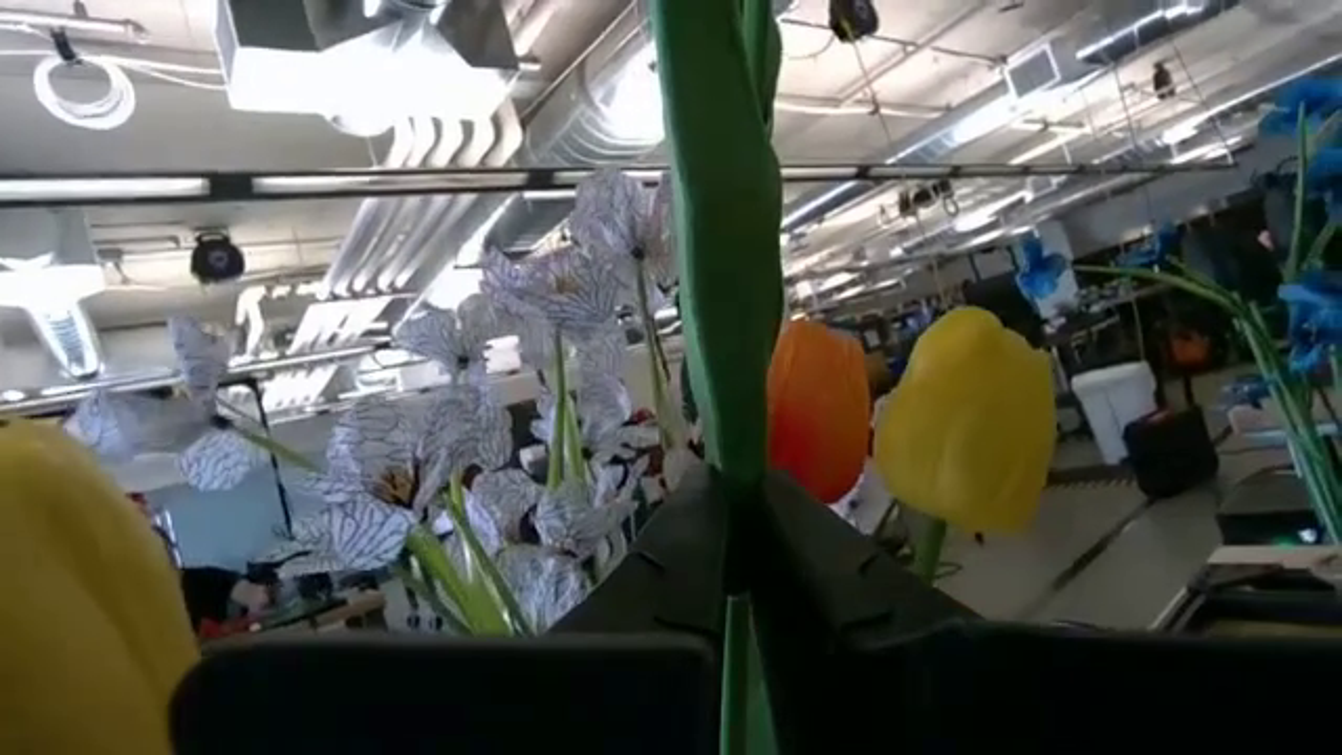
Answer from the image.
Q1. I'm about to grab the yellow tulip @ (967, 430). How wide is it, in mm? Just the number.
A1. 37

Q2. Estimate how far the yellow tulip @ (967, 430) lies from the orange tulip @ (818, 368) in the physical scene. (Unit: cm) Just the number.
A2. 3.4

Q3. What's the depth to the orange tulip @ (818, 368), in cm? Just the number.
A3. 15.4

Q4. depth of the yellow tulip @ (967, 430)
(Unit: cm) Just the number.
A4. 14.1

